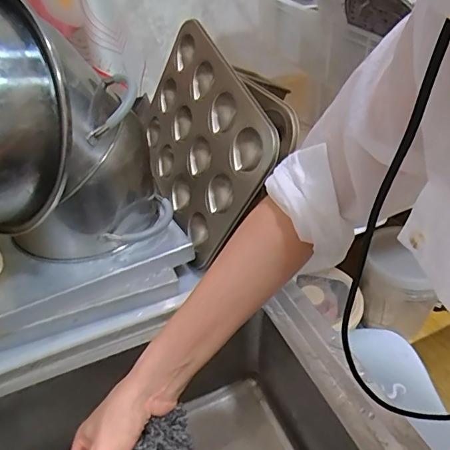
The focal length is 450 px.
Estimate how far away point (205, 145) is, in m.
0.70
